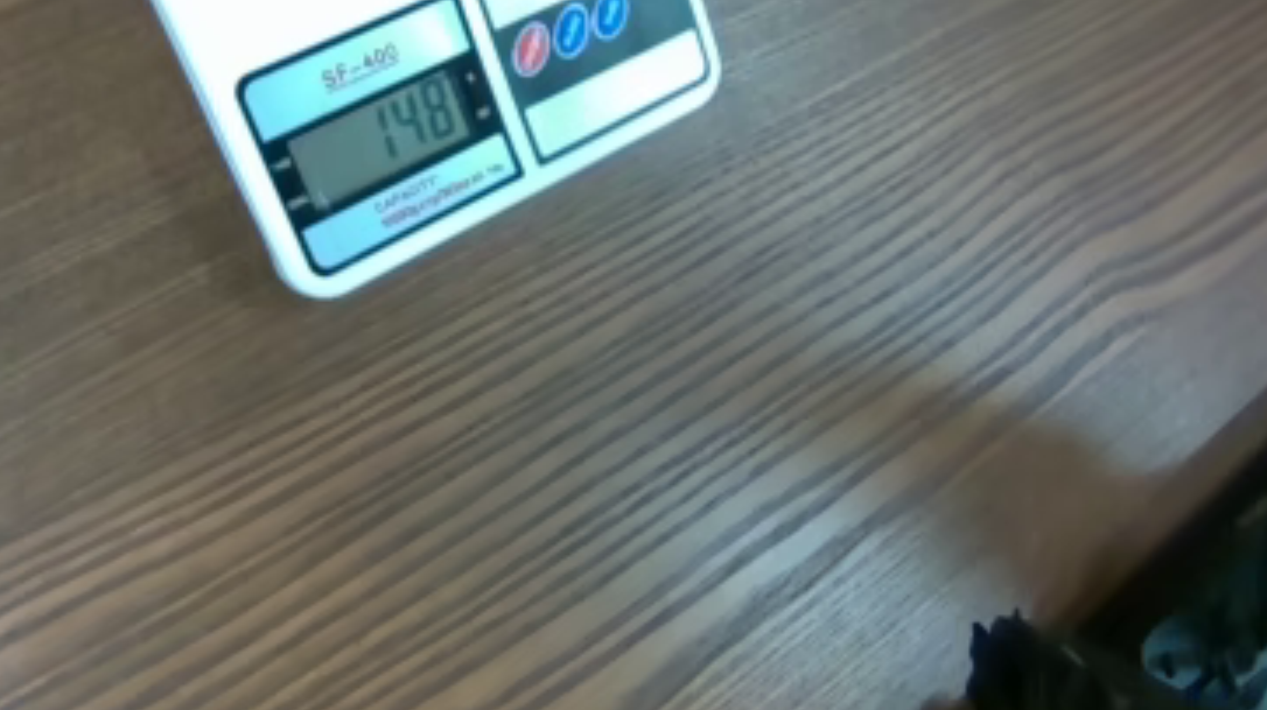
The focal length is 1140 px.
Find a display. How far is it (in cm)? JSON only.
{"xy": [407, 127], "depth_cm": 30.2}
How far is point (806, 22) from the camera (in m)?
0.383
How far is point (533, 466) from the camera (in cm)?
33.7
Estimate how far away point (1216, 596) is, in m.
0.428
